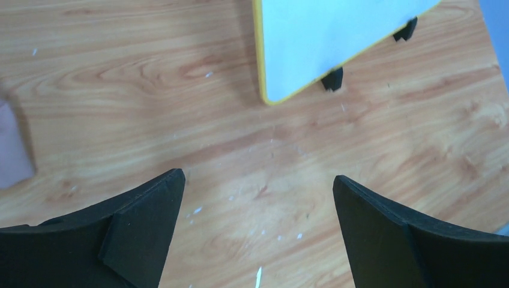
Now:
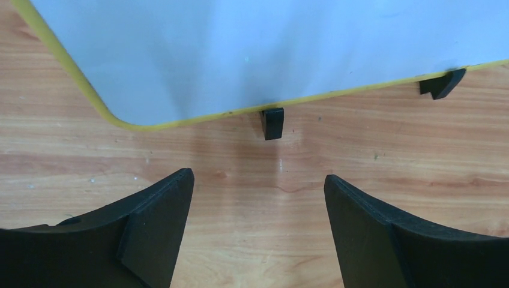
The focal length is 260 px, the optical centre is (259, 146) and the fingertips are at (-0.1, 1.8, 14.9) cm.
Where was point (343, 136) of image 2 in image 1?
[367, 79]
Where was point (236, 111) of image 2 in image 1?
[317, 78]
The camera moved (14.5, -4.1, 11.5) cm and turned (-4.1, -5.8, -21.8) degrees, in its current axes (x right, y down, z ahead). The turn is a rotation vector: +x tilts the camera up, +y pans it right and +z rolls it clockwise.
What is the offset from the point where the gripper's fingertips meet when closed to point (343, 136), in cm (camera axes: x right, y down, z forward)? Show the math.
In image 1: (367, 79)
Lens distortion: small
With the camera's turn undone = (367, 79) rotated by (4.1, 5.8, 21.8) degrees = (423, 109)
Shift in x = 423 − 343 = 80 px
Pixels from centre = 423 − 259 = 164 px
Depth = (focal length × move right − pixels from centre × move ahead) / shift = (260 × 14.5 − 164 × 11.5) / 80 = (3770 − 1886) / 80 = 1884 / 80 = 23.6 cm
Right of the camera = (x − centre x) × depth / focal length = (343 − 259) × 23.6 / 260 = 7.6 cm
Down from the camera = (y − centre y) × depth / focal length = (136 − 146) × 23.6 / 260 = -0.9 cm
From the fingertips = (right, down, depth) − fingertips = (7.6, -0.9, 23.6) − (-0.1, 1.8, 14.9) = (7.7, -2.7, 8.7) cm
Between the fingers? no
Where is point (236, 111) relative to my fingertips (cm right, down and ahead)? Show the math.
In image 1: (317, 78)
Lens distortion: small
With the camera's turn undone = (317, 78) rotated by (4.1, 5.8, 21.8) degrees = (372, 89)
Shift in x = 372 − 236 = 136 px
Pixels from centre = 372 − 259 = 113 px
Depth = (focal length × move right − pixels from centre × move ahead) / shift = (260 × 14.5 − 113 × 11.5) / 136 = (3770 − 1299.5) / 136 = 2470.5 / 136 = 18.2 cm
Right of the camera = (x − centre x) × depth / focal length = (236 − 259) × 18.2 / 260 = -1.6 cm
Down from the camera = (y − centre y) × depth / focal length = (111 − 146) × 18.2 / 260 = -2.5 cm
From the fingertips = (right, down, depth) − fingertips = (-1.6, -2.5, 18.2) − (-0.1, 1.8, 14.9) = (-1.5, -4.3, 3.3) cm
Between the fingers? no
